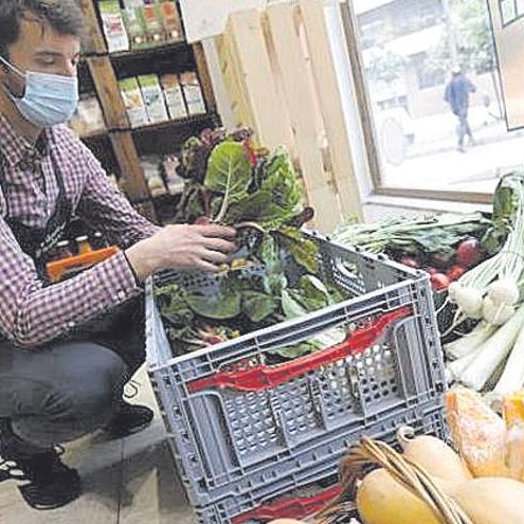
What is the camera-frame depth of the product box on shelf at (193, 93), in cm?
260.9
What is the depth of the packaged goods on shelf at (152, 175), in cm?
263.6
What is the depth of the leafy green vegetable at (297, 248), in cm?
115.7
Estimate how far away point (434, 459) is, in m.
0.62
